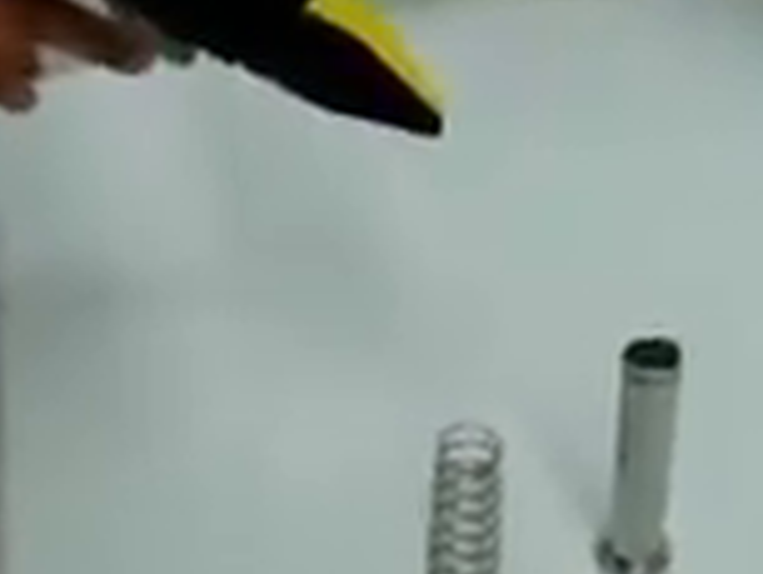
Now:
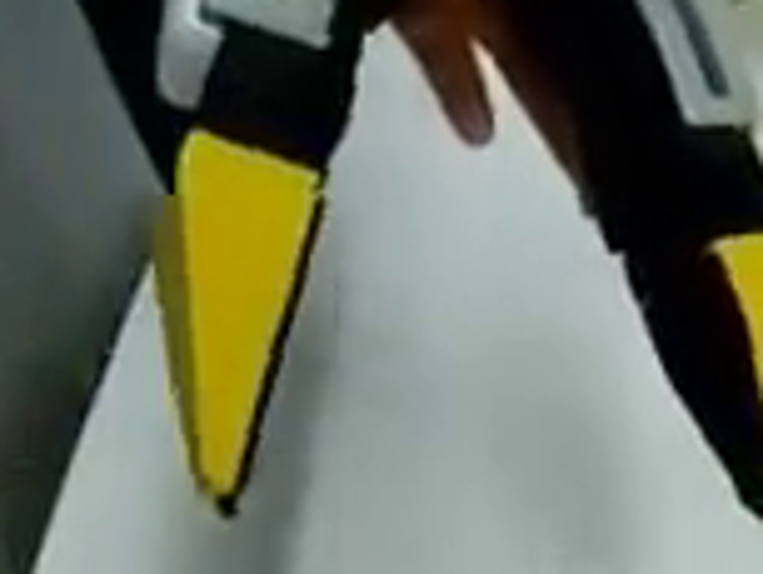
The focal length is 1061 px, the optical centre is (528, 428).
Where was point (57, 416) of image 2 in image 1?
out of view
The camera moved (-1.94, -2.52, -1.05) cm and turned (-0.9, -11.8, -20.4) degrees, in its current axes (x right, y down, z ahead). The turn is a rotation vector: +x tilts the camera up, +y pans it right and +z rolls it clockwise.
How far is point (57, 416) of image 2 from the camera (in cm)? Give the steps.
Match in image 1: out of view, so can't triangulate
Depth by eye ≈ 29.1 cm
